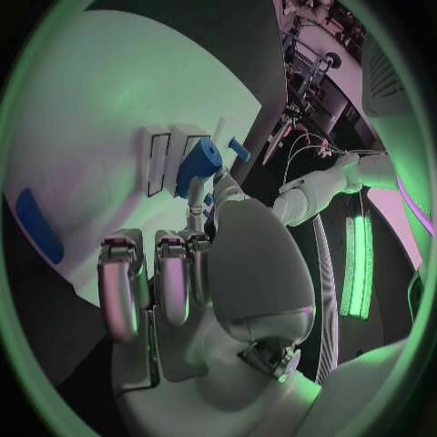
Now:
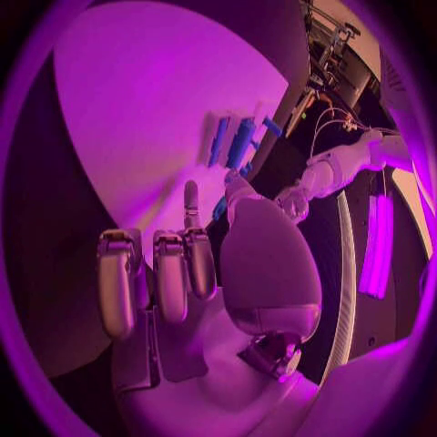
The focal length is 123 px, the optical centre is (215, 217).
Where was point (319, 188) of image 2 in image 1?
[291, 217]
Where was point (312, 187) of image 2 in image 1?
[284, 215]
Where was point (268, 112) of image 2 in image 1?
[236, 134]
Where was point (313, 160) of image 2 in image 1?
[286, 188]
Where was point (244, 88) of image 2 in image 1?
[197, 100]
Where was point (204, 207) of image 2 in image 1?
hidden
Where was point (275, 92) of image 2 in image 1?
[244, 112]
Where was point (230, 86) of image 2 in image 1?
[173, 95]
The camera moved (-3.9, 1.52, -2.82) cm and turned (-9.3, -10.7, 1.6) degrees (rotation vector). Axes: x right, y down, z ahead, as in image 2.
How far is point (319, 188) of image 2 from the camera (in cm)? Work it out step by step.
Match in image 1: (291, 217)
Lens distortion: too large to triangulate
Depth ≈ 28.7 cm
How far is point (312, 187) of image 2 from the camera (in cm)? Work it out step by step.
Match in image 1: (284, 215)
Lens distortion: too large to triangulate
Depth ≈ 29.6 cm
